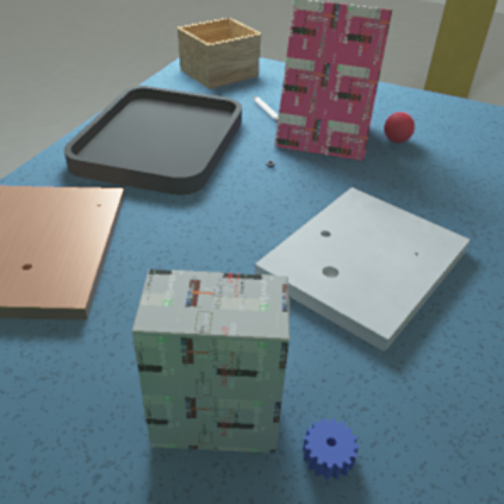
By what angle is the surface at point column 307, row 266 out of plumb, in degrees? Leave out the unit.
90

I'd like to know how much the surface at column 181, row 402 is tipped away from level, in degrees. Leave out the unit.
90

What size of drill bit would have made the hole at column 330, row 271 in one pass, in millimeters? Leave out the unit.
17

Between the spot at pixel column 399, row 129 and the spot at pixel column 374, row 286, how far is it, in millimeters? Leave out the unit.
309

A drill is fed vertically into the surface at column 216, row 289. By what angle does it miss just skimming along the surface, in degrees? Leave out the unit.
90

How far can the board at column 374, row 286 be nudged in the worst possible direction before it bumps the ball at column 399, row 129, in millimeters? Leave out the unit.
150

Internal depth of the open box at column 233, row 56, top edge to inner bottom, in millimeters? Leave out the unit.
69

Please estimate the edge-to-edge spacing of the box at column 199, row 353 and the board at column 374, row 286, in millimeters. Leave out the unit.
95

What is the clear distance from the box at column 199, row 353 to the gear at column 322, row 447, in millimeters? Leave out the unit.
20

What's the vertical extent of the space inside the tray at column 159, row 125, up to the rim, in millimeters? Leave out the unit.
17

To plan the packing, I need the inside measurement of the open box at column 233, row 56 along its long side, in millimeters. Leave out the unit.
99

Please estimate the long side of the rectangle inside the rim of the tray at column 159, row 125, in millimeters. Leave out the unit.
210

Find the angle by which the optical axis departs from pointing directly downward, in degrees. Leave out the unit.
50

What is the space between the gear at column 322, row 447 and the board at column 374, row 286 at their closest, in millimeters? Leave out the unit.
96

